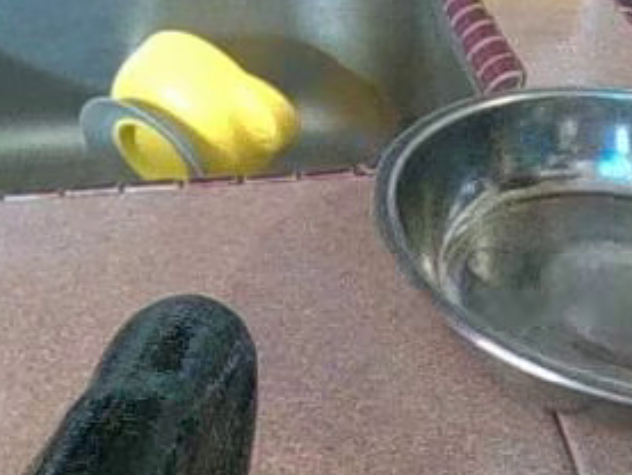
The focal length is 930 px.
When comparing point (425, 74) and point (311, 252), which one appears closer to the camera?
point (311, 252)

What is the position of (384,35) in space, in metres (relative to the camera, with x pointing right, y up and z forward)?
(0.043, 0.124, 0.578)

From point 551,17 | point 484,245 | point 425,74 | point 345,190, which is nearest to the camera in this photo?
point 484,245

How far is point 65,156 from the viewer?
2.079 feet

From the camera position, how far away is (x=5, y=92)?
2.060 ft

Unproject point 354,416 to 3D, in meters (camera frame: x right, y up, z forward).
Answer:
(0.009, -0.043, 0.220)

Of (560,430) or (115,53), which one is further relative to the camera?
(115,53)

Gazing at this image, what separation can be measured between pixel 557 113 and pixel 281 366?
0.400 ft

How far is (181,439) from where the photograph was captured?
0.254 feet

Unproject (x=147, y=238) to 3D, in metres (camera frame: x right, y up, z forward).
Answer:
(-0.051, -0.001, 0.288)

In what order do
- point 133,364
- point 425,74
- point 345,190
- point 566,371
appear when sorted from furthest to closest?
point 425,74
point 345,190
point 566,371
point 133,364

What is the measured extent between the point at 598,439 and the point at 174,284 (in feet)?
0.41

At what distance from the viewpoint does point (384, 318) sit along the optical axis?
0.820ft

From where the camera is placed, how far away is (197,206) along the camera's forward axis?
0.988 feet

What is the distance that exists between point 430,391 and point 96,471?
16.2cm

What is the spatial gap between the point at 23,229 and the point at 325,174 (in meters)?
0.10

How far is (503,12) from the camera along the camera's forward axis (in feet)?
1.41

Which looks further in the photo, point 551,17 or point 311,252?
point 551,17

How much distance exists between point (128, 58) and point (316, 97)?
12.5 cm

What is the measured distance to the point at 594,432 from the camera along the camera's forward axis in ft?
0.69

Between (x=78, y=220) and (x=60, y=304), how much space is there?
0.04m

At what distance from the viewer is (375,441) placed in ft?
0.70

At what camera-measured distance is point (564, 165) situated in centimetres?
28.8
